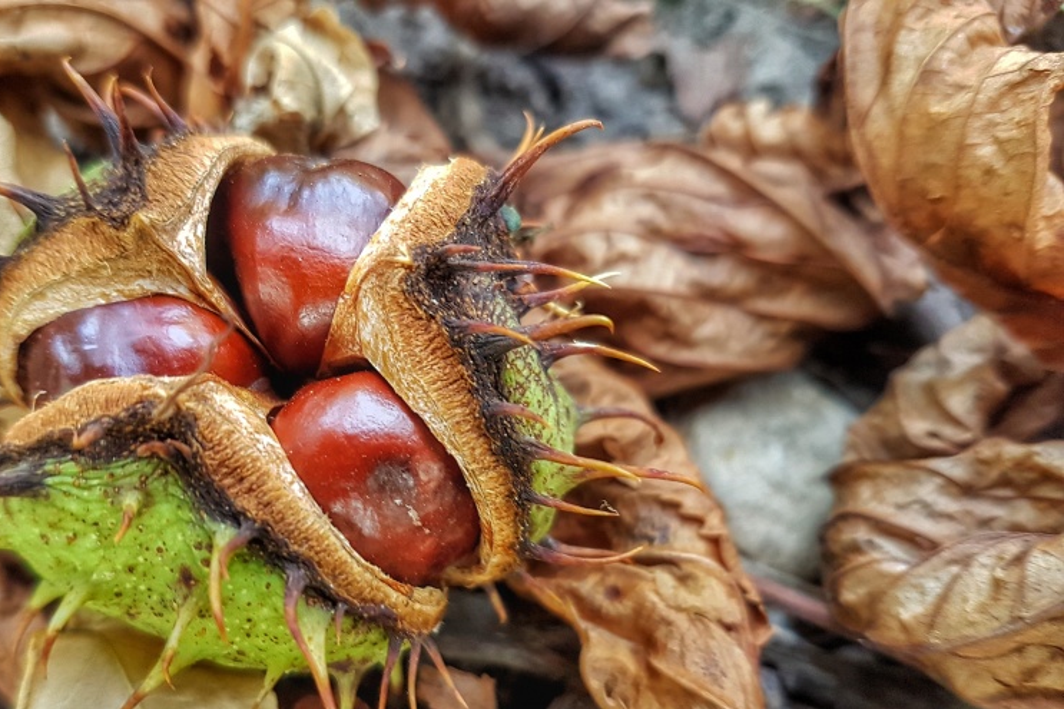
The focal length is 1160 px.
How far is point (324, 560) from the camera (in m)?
0.11
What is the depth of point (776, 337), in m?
0.16
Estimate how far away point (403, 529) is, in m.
0.11
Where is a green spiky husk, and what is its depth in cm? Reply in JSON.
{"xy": [162, 569], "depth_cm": 10.9}
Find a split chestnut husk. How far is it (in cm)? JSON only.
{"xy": [235, 427], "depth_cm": 10.7}
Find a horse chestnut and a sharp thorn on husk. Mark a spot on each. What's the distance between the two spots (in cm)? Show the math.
Horse chestnut: pixel (133, 345), depth ≈ 11.2 cm
Sharp thorn on husk: pixel (312, 662), depth ≈ 10.6 cm
Offset in the image plane ≈ 3.5 cm
Depth offset = 11.2 − 10.6 = 0.6 cm
Distance = √(offset in the image plane² + depth offset²) = √(3.5² + 0.6²) = 3.6 cm
